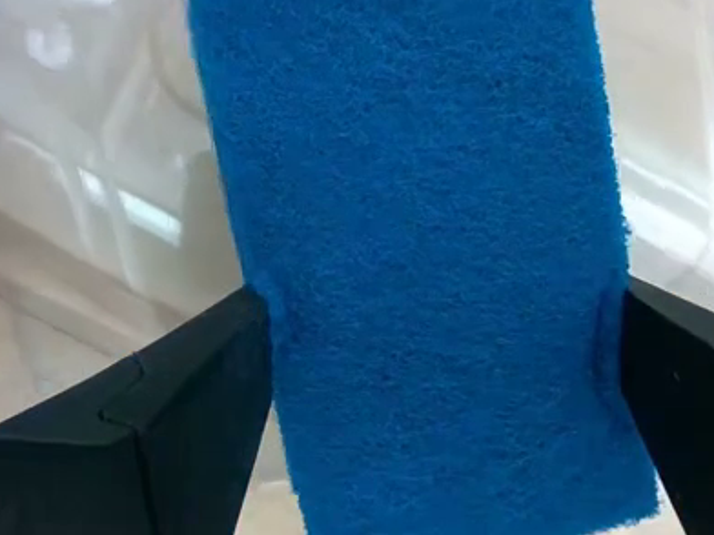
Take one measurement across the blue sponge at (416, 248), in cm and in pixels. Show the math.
Actual span ≈ 6.1 cm
Edges: (242, 274), (624, 218)
Span in the image = √((624 - 242)² + (274 - 218)²) = 386 px
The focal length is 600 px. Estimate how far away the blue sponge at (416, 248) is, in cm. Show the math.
Distance from the camera = focal length · actual span / span in the image = 600 · 6.1 / 386 = 9.5 cm
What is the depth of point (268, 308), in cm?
9.5
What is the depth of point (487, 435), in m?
0.097
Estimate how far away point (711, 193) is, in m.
0.153
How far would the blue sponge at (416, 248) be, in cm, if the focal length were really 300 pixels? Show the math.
Distance from the camera = focal length · actual span / span in the image = 300 · 6.1 / 386 = 4.7 cm
